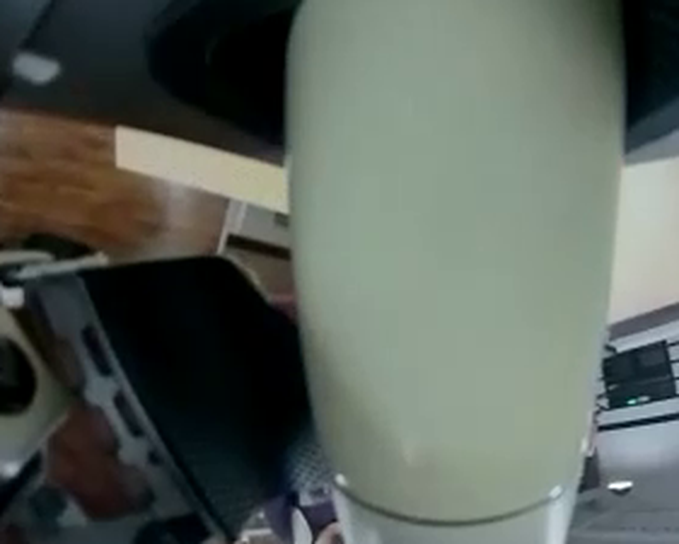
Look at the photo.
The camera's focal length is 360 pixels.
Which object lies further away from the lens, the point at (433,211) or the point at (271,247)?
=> point at (271,247)
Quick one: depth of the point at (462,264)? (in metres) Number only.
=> 0.057
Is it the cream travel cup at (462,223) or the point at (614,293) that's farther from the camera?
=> point at (614,293)
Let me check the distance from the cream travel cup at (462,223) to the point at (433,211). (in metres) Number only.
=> 0.005
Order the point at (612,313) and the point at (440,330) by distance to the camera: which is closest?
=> point at (440,330)
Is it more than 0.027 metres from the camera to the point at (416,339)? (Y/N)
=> Y
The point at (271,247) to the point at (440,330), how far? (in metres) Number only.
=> 0.543
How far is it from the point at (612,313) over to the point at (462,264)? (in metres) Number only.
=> 0.861
